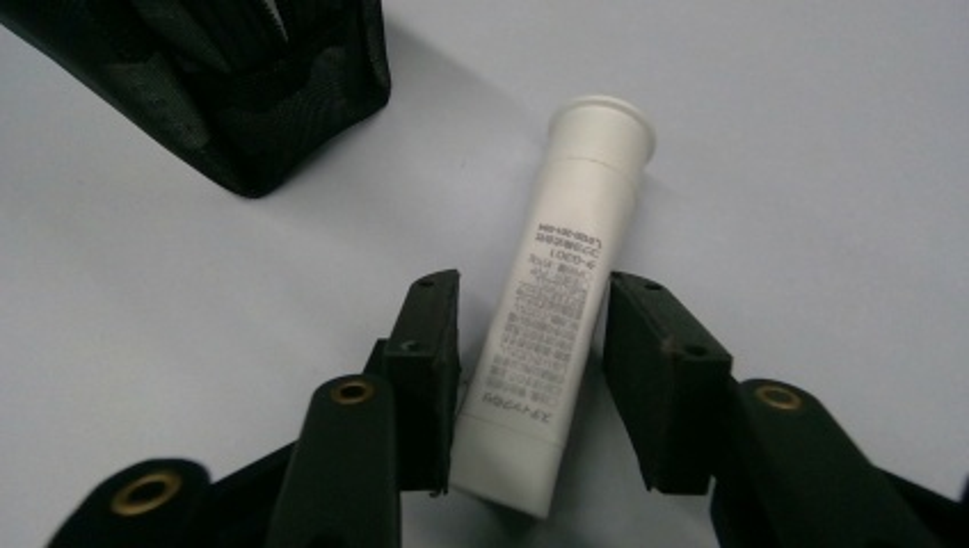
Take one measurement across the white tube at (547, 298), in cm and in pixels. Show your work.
Actual size ≈ 1.8 cm
Edges: (505, 287), (598, 313)
Apparent size = √((598 - 505)² + (313 - 287)²) = 97 px
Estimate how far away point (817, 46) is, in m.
0.160
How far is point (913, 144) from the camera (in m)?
0.141
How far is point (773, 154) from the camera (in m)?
0.139
